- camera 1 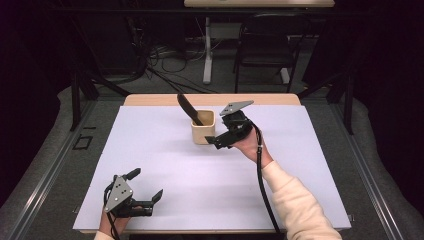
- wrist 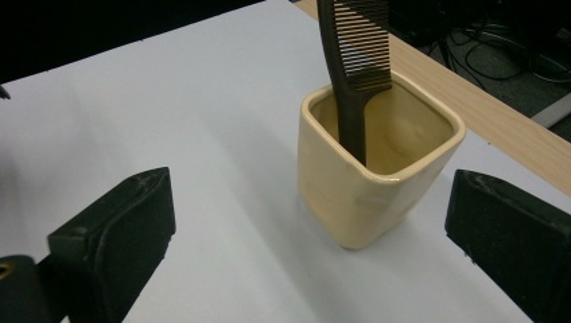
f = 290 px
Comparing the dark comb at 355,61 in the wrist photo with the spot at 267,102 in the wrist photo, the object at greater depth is the spot at 267,102 in the wrist photo.
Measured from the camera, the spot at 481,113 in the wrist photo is 35.7 centimeters away.
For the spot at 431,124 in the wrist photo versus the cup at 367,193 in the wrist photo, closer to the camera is the cup at 367,193 in the wrist photo.
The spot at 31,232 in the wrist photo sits 25.6 centimeters from the camera.
